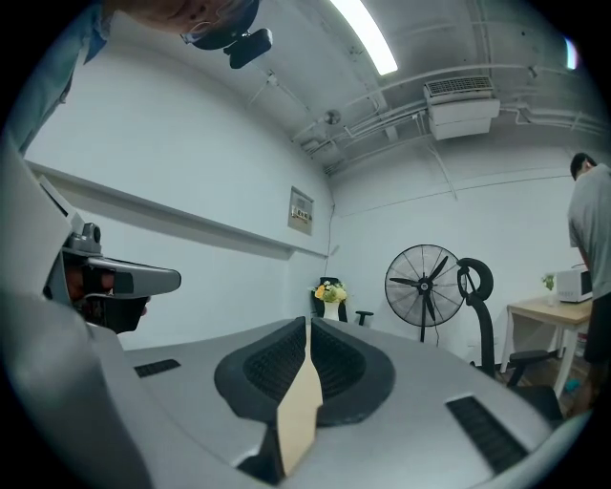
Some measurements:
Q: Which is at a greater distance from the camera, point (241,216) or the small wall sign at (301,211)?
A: The small wall sign at (301,211) is further.
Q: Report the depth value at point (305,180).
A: Its depth is about 2.05 m.
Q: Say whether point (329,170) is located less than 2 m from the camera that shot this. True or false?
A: False.
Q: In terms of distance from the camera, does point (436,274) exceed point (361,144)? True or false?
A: False.
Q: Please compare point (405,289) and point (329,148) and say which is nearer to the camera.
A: Pretty sure it's point (405,289).
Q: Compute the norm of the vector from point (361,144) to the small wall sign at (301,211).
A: Around 1.68 m, point to point.
